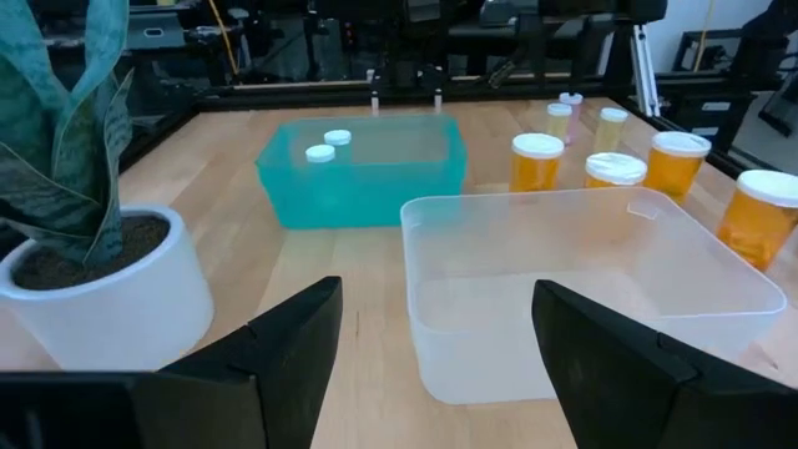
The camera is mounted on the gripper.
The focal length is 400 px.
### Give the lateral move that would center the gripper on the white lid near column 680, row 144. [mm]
243 millimetres to the right.

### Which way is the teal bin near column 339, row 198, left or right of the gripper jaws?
Left.

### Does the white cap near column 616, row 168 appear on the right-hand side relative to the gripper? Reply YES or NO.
YES.

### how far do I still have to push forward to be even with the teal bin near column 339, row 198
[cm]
26.1 centimetres.

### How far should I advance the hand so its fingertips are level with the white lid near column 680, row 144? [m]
0.275 metres.

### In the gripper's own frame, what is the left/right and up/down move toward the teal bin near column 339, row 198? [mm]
69 millimetres to the left; 45 millimetres down.

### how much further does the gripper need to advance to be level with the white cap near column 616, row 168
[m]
0.227 metres.

